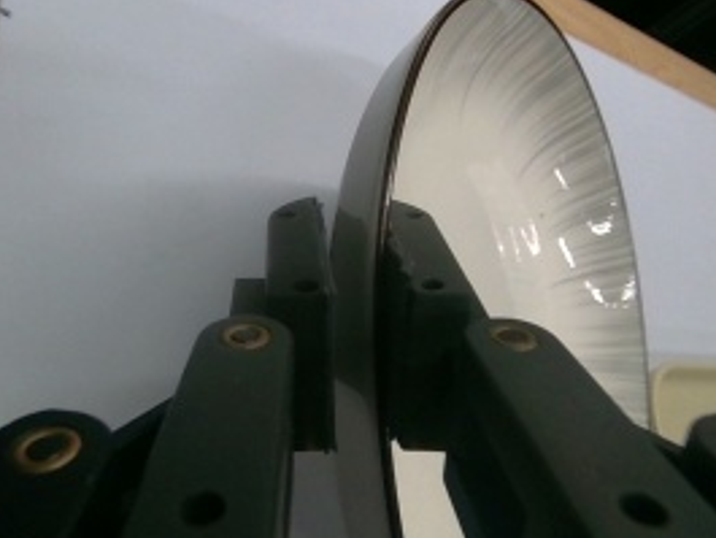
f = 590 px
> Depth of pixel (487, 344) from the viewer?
roughly 78 millimeters
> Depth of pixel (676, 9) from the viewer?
roughly 1247 millimeters
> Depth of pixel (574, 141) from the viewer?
roughly 227 millimeters
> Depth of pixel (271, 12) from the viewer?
roughly 227 millimeters
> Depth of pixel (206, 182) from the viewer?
roughly 178 millimeters
